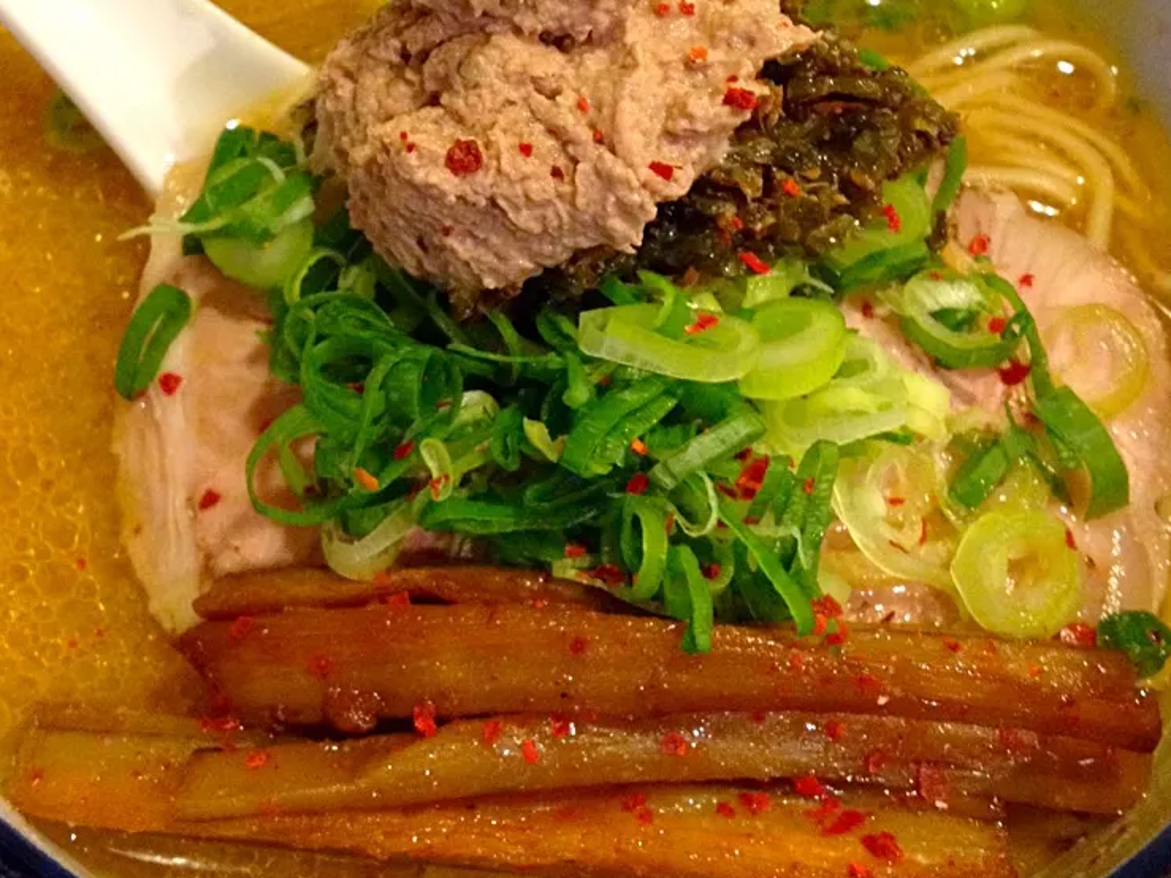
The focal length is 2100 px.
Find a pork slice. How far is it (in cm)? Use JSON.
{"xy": [1135, 431], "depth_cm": 26.2}
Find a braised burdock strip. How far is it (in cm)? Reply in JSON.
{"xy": [648, 669], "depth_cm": 22.7}
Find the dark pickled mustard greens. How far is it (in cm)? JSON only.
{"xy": [785, 173], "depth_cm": 24.5}
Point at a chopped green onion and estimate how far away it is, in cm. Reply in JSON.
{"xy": [664, 349], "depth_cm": 23.3}
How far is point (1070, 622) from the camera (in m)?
0.246
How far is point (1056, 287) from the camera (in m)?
0.269
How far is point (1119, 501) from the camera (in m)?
0.253
